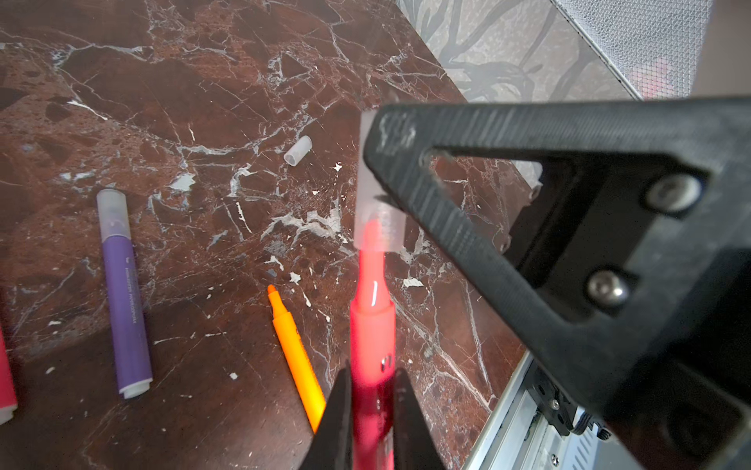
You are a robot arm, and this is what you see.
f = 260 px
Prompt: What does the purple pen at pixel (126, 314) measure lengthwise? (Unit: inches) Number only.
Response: 5.3

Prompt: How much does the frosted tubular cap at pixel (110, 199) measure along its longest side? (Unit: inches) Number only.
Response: 1.4

